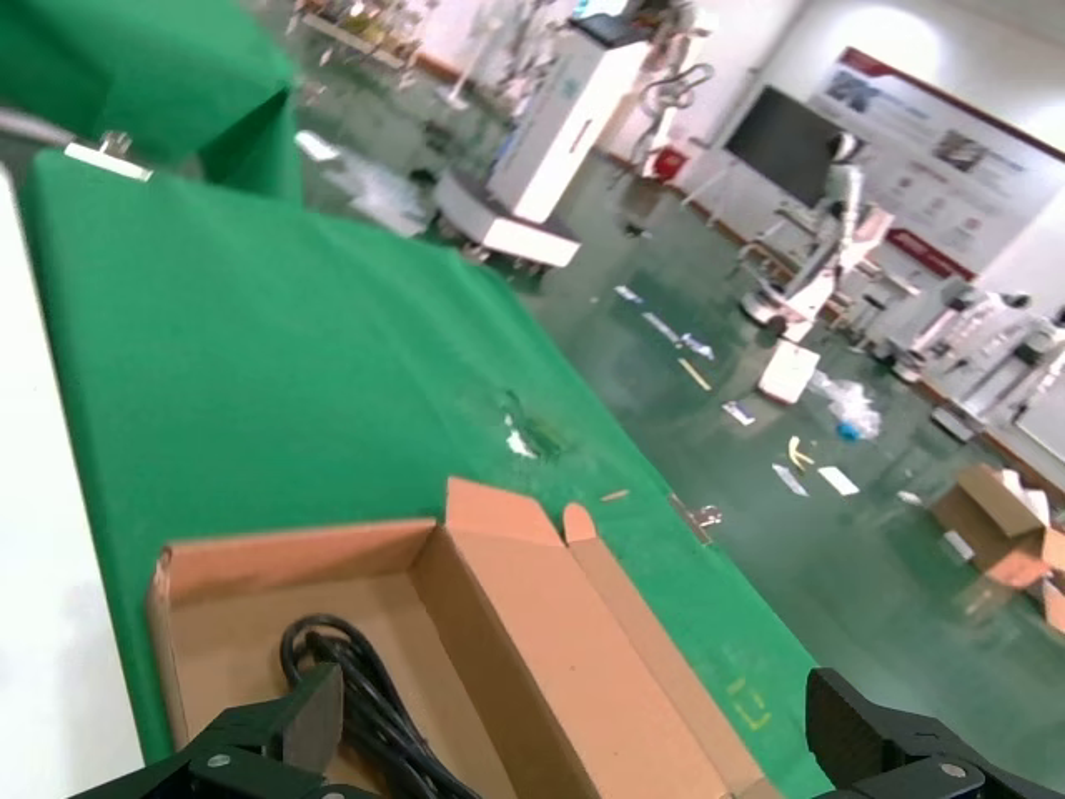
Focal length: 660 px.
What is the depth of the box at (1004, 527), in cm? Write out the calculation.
True span ≈ 42.6 cm
Endpoints: (974, 562), (1025, 505)
Span in pixels = sqrt((1025 - 974)^2 + (562 - 505)^2) = 76 px
Distance from the camera = focal length * true span / span in pixels = 660 * 42.6 / 76 = 369.9 cm
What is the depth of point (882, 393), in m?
5.871
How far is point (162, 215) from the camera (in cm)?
66.5
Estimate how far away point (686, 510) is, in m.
0.805
